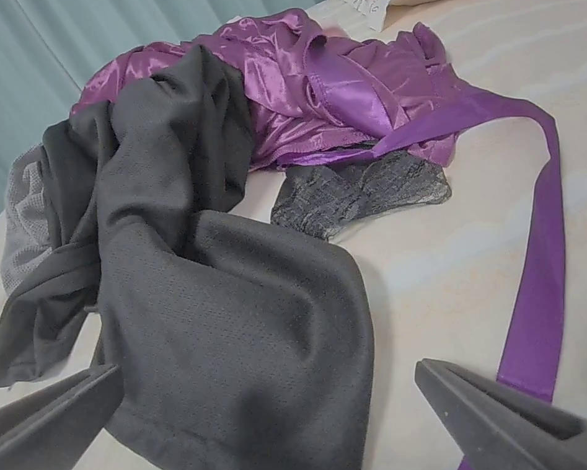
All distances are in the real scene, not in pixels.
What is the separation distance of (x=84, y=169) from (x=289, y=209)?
0.483 ft

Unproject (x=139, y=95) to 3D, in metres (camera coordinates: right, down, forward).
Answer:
(-0.105, -0.095, 0.192)

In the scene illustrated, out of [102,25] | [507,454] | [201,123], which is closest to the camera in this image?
[507,454]

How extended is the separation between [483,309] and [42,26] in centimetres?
189.0

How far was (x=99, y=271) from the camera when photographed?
205 mm

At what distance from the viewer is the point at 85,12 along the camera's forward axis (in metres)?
1.071

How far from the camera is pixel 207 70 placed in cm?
20.7

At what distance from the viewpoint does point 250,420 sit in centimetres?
10.4

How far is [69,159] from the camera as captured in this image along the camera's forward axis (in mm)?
189

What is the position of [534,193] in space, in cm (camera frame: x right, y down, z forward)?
(10.5, -1.6, 12.2)

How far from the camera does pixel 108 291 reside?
0.154 meters

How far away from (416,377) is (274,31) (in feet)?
0.802

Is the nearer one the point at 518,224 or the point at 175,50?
the point at 518,224

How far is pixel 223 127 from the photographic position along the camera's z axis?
0.213m

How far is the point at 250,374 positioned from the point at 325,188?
10.5 centimetres

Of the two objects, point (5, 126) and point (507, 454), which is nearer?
point (507, 454)

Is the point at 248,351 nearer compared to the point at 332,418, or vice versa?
the point at 332,418

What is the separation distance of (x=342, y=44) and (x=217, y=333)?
0.781ft

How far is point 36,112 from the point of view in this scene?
1.380 m

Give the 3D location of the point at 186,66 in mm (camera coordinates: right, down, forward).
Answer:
(-75, -119, 201)

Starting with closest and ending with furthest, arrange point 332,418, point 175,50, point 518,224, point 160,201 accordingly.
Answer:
point 332,418
point 518,224
point 160,201
point 175,50

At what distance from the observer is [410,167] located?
0.162m

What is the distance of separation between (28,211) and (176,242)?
203mm
